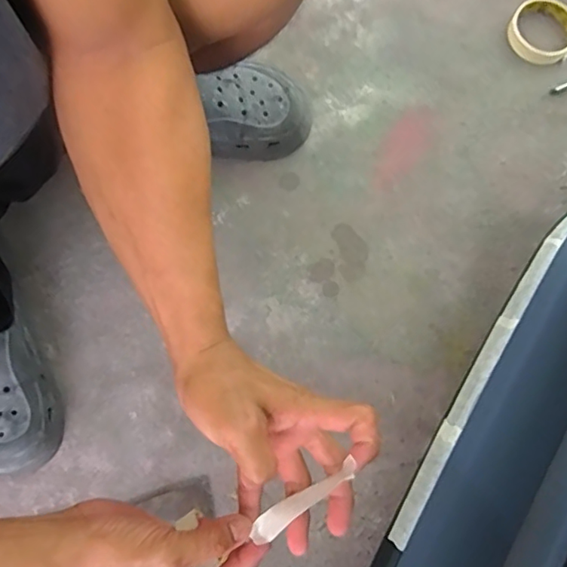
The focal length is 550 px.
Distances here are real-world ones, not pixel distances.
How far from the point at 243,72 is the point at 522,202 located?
37.2cm

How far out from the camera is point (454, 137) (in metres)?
0.72

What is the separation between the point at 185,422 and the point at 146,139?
352 mm

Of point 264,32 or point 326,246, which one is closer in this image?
point 264,32

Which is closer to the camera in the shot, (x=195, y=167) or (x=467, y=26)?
(x=195, y=167)

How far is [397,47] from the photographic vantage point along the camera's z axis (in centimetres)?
74.7

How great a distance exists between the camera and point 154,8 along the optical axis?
322mm

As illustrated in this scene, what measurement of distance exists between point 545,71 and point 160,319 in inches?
24.98

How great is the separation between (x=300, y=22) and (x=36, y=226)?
1.410 feet

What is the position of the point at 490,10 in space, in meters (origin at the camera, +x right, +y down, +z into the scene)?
(0.270, -0.354, 0.770)

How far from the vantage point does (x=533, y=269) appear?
454 mm

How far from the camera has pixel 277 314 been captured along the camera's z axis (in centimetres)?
63.6

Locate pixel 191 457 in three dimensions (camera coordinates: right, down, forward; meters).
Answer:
(-0.101, 0.192, 0.584)

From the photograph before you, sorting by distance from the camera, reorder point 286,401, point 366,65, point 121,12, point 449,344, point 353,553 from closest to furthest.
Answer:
point 121,12 < point 286,401 < point 353,553 < point 449,344 < point 366,65

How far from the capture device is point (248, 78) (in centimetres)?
67.0

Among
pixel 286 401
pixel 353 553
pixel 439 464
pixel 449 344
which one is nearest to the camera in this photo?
pixel 286 401

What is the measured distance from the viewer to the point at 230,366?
0.35 meters

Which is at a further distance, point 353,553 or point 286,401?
point 353,553

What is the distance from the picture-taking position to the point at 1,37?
0.27 meters

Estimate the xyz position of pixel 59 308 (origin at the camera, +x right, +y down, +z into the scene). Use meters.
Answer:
(-0.260, 0.031, 0.626)

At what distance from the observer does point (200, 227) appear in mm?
360

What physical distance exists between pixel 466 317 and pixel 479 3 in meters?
0.42

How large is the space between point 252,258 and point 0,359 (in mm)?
293
